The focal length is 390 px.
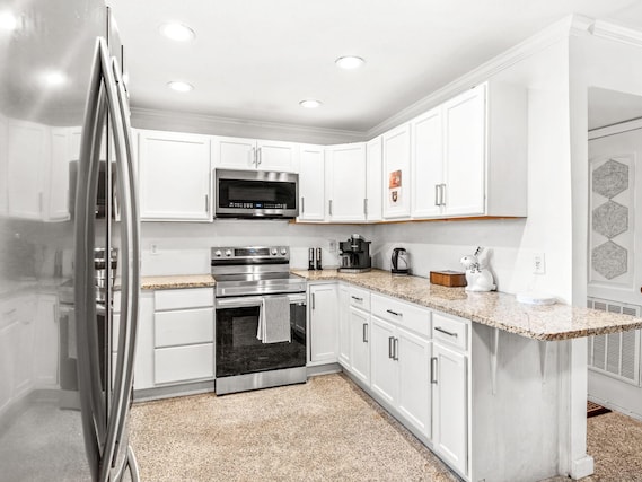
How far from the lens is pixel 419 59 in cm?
260

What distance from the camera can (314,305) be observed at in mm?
3486

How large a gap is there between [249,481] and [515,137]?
2462 mm

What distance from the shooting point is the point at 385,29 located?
7.36 ft

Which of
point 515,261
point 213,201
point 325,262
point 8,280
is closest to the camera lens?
point 8,280

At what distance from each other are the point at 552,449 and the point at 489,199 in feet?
4.64

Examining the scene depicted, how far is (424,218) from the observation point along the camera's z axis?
289 cm

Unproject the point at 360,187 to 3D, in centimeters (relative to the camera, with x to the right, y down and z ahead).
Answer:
(39, -52, 383)

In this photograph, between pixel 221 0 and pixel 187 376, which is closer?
pixel 221 0

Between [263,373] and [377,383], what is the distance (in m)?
1.00

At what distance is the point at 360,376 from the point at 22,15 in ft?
10.0

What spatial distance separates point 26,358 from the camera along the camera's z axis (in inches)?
19.6

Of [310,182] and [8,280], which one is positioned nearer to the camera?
[8,280]

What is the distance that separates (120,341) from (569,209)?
7.16 feet

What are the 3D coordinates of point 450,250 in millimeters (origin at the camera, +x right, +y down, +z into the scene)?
(1041, 72, 3085)

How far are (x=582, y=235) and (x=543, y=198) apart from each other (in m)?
0.30

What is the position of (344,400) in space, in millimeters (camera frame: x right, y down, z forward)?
(188, 1246, 3046)

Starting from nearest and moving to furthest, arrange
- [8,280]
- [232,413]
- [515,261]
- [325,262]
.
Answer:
1. [8,280]
2. [515,261]
3. [232,413]
4. [325,262]

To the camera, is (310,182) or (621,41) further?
(310,182)

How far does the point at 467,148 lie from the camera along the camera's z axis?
7.92 ft

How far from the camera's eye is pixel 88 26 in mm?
728

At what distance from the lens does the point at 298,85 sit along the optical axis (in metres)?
3.07

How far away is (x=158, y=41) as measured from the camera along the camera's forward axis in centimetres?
241
